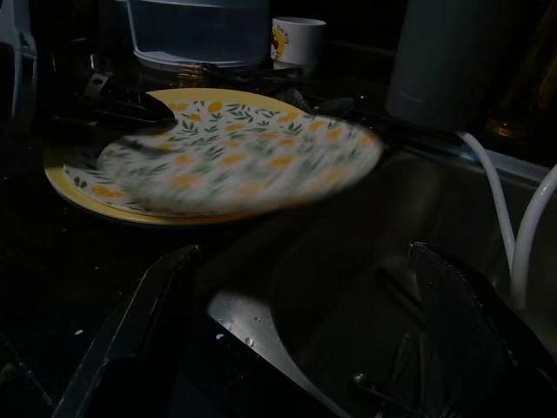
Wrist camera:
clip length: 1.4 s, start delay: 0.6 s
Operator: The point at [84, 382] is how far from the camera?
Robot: 0.059m
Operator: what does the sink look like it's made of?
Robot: it looks like metal, probably stainless steel.
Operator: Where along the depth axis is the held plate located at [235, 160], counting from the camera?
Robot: 0.252m
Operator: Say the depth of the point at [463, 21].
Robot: 0.369m
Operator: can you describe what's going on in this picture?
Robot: it's a dim kitchen counter next to a sink, with a patterned plate blurred by motion above another one with a yellow rim. a mug and a bluish see-through container sit at the back, and a white tube hangs over the sink on the right. the dark jaws of a gripper stick up at the bottom.
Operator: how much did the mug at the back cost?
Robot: can't tell from a photo
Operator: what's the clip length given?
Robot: 1.4 s
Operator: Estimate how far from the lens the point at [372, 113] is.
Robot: 0.460m
